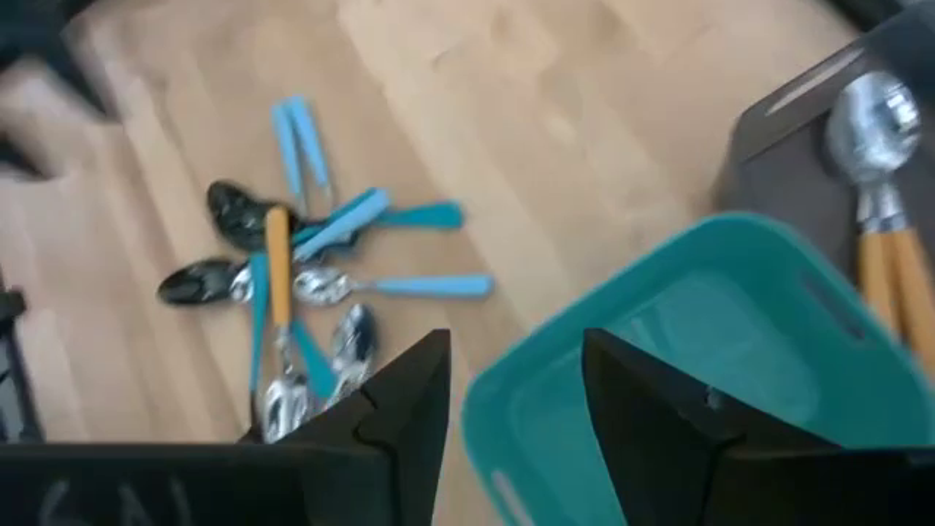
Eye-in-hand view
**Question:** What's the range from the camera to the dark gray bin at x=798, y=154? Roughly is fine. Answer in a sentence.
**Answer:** The dark gray bin at x=798, y=154 sits about 31 centimetres away.

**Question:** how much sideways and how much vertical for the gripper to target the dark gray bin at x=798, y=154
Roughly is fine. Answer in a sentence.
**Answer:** Translate 21 centimetres to the right and 2 centimetres up.

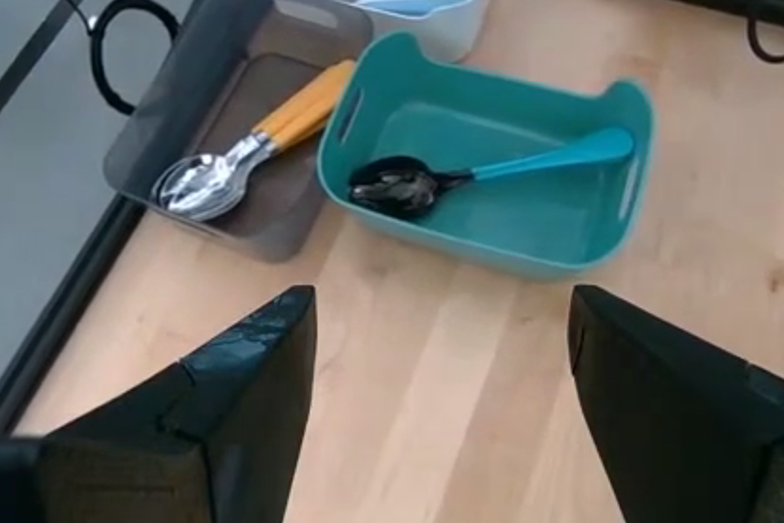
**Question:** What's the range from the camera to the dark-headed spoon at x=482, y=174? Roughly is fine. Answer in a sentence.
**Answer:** The dark-headed spoon at x=482, y=174 sits about 45 centimetres away.

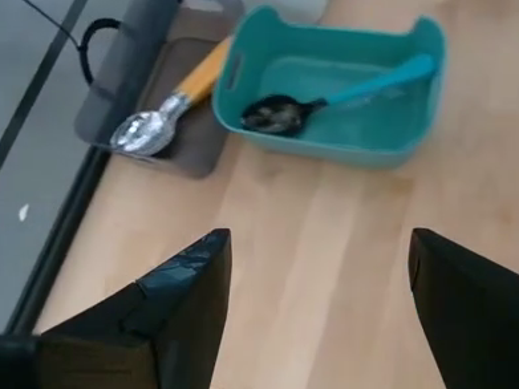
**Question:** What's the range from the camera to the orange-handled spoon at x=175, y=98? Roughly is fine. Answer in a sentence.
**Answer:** The orange-handled spoon at x=175, y=98 sits about 50 centimetres away.

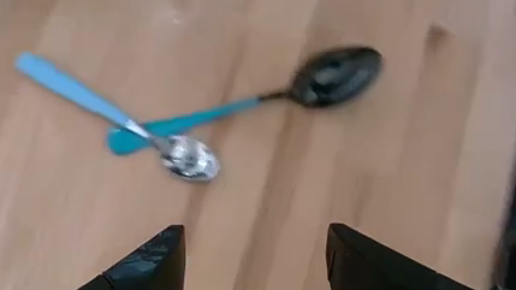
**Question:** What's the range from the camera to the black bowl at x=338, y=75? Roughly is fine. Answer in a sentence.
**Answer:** The black bowl at x=338, y=75 sits about 28 centimetres away.

